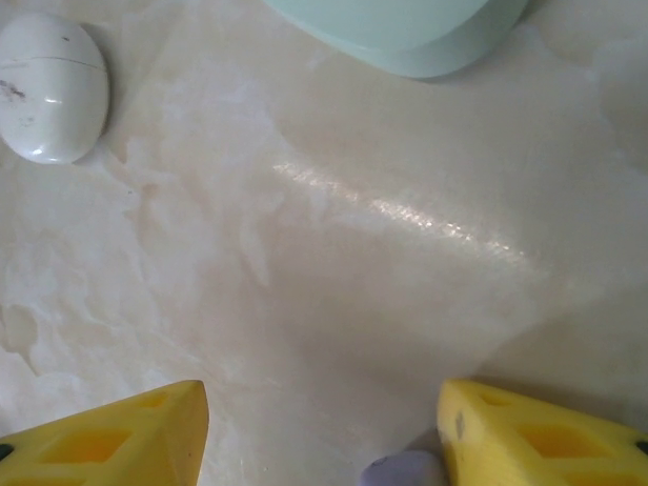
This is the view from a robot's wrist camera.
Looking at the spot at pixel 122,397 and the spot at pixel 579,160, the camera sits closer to the spot at pixel 579,160.
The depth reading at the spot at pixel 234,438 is 12.5 centimeters.
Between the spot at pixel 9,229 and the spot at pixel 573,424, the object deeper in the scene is the spot at pixel 9,229.
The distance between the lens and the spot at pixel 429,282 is 9.3 centimeters.
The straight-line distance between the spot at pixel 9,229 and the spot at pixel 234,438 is 14.2 centimeters.
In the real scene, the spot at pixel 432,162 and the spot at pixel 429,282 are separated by 2.7 centimeters, point to point.
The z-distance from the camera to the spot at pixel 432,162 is 9.1 centimeters.
